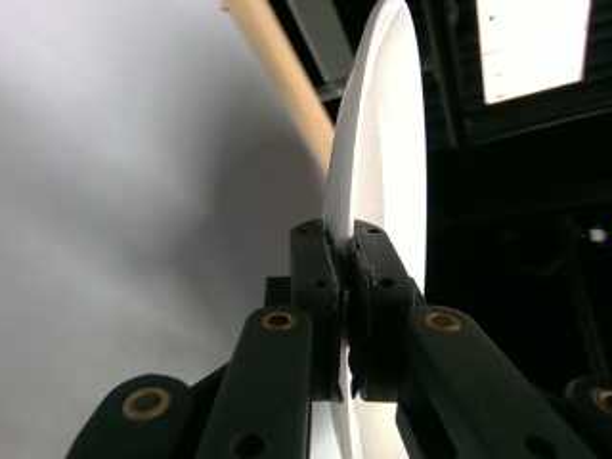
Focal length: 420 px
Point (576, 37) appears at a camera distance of 1413 mm.
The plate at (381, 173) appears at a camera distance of 230 mm.
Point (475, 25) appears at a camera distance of 1372 mm.
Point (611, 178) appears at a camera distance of 1355 mm.
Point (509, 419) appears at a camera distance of 51 mm.
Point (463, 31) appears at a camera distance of 1393 mm.
